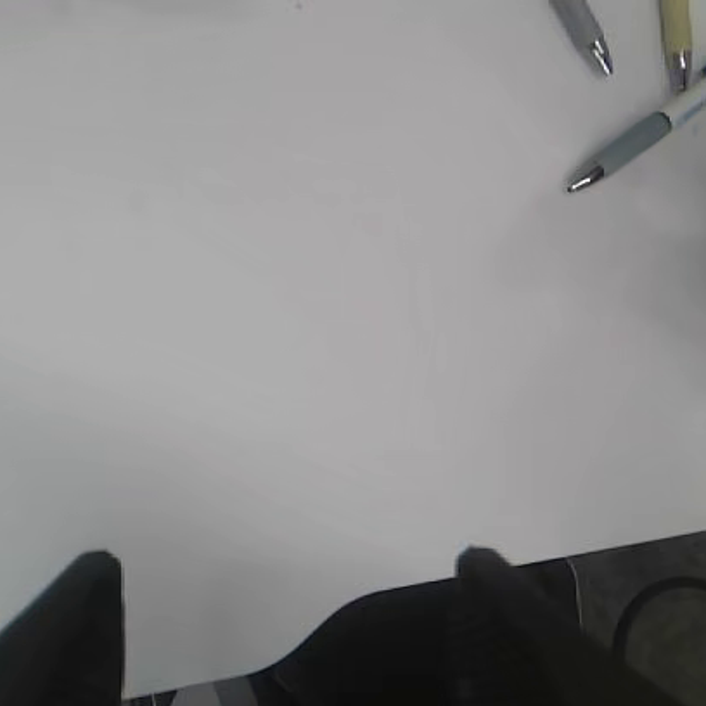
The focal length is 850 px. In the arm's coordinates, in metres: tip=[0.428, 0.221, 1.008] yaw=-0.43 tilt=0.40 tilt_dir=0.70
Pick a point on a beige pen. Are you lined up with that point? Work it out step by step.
Beige pen: at (680, 26)
Spot straight below the gripper: (176, 453)
Gap right in the image ≈ 0.226 m
Gap up in the image ≈ 0.195 m
Image right, in the arm's axes = (cos(yaw), sin(yaw)) = (cos(-0.43), sin(-0.43)) = (0.909, -0.417)
Image up, in the arm's axes = (-sin(yaw), cos(yaw)) = (0.417, 0.909)
Move = gap right × image right + gap up × image up = 0.226 × (0.909, -0.417) + 0.195 × (0.417, 0.909) = (0.287, 0.083) m
Target = tip + move = (0.428, 0.221) + (0.287, 0.083) = (0.715, 0.304) m
Length of the move = √(0.287² + 0.083²) = 0.299 m
Lined up (within 0.02 m)? 0.299 ≥ 0.02, so no
